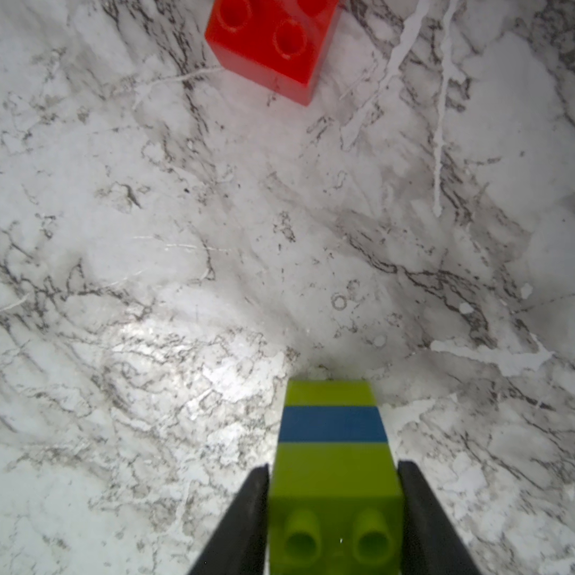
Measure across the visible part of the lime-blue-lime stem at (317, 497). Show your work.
Physical span ~ 3.0 cm
Edge pixels: (268, 497), (402, 497)
Span in pixels = 402 - 268 = 134 px
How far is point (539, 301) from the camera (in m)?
0.139
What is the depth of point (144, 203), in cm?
12.7
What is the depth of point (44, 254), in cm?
12.8
